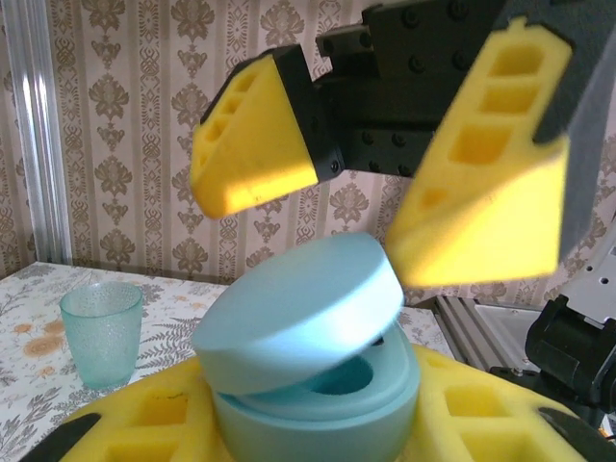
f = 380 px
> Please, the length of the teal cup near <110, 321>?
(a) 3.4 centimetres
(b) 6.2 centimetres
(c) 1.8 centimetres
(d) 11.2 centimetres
d
